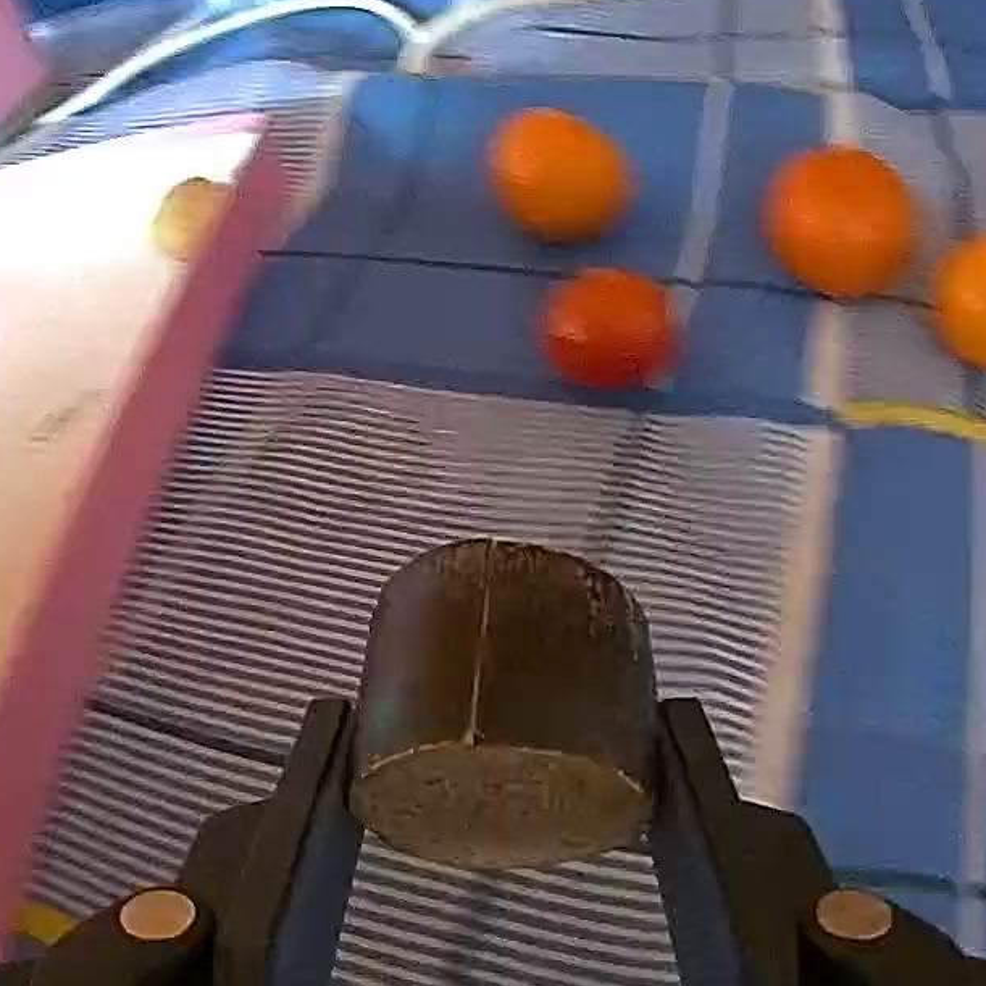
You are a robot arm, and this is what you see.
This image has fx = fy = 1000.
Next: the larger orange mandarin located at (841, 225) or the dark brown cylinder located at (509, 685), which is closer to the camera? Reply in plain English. The dark brown cylinder is the nearer one.
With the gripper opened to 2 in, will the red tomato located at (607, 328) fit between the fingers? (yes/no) Yes.
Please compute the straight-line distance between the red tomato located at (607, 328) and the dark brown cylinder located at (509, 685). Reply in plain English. The distance is about 5.4 in.
